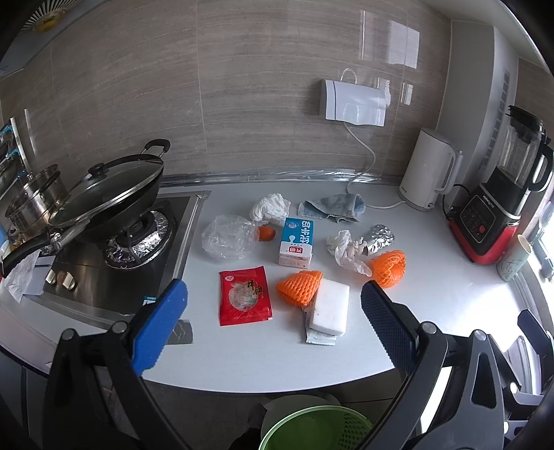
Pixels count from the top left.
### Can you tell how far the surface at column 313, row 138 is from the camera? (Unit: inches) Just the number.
23.6

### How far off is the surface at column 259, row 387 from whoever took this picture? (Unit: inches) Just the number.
10.1

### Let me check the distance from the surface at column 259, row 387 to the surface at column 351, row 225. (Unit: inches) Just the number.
17.0

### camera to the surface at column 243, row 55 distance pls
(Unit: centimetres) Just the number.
42.0

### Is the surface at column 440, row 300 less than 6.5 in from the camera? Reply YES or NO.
NO.

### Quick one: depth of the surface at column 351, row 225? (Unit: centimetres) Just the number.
53.0

